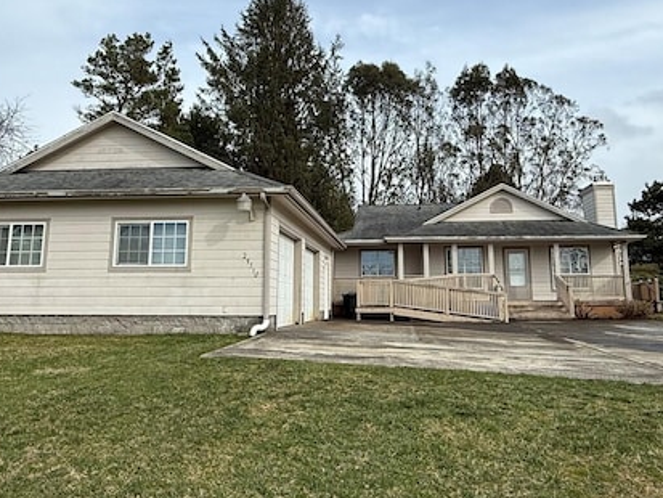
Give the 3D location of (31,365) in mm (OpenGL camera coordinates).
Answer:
(-3865, -1474, -7224)

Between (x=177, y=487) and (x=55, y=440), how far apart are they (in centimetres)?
141

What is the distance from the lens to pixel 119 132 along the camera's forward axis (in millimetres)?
12756

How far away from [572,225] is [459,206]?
404 centimetres

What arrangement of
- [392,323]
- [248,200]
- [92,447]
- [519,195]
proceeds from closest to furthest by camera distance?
1. [92,447]
2. [248,200]
3. [392,323]
4. [519,195]

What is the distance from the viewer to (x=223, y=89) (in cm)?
2240

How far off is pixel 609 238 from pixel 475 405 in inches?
632

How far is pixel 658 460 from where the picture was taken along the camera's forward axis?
3870 mm

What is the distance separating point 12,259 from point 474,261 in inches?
579

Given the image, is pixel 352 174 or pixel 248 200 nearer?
pixel 248 200

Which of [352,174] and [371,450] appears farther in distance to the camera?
[352,174]

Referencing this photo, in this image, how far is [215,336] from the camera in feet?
31.3

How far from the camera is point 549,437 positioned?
4.26 meters

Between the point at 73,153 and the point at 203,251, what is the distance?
198 inches

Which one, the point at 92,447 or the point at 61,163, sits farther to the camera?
the point at 61,163

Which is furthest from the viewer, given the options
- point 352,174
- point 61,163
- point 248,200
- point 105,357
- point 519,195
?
point 352,174

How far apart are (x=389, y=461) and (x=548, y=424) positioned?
1.49 meters

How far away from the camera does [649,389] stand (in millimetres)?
5776

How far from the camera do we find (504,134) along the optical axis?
3114 cm

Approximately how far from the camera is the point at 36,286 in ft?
34.6

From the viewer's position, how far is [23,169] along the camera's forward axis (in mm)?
12644

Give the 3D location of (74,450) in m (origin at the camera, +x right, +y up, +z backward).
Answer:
(-1.91, -1.48, -4.22)

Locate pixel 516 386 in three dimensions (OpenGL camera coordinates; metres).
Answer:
(1.90, -1.39, -5.76)
